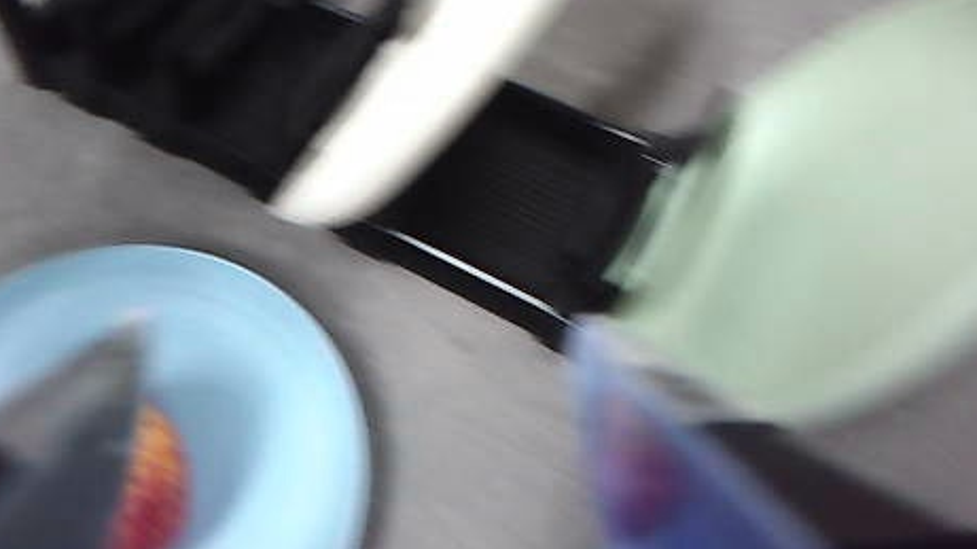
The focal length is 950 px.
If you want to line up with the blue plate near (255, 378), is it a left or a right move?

left

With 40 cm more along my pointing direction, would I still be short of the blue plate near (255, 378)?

no

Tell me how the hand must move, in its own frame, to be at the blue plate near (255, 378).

left 4.7 cm, down 16.1 cm, forward 23.0 cm

